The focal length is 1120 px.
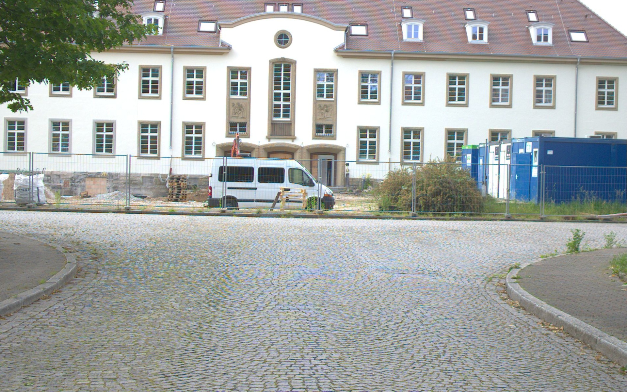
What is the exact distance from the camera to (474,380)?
8.51m

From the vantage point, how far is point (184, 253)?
68.9 feet

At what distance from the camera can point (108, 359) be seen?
9.14 metres

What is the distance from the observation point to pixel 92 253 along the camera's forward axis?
2086cm

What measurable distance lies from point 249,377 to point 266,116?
67174mm

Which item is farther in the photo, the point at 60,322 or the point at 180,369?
the point at 60,322

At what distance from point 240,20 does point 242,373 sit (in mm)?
67736

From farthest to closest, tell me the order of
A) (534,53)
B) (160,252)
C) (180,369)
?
1. (534,53)
2. (160,252)
3. (180,369)

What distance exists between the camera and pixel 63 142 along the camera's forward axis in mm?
75019

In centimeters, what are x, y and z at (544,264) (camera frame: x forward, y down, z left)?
(1939, 125, -404)

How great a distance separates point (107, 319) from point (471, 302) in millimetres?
4666

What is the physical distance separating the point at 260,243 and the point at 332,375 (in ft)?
50.3

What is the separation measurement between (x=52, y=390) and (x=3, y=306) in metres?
4.33

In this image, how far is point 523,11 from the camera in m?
78.9

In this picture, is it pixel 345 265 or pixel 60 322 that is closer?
pixel 60 322

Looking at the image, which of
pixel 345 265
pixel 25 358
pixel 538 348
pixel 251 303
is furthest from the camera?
pixel 345 265

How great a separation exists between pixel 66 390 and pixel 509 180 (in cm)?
4473

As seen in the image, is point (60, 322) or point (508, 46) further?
point (508, 46)

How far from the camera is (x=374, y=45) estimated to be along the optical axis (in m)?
75.0

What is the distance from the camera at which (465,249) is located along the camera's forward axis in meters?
23.5

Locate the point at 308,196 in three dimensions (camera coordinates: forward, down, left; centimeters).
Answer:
(4379, 16, 11)

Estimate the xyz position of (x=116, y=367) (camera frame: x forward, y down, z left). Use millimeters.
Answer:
(8797, 1367, 1535)

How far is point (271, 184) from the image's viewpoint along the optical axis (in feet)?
153
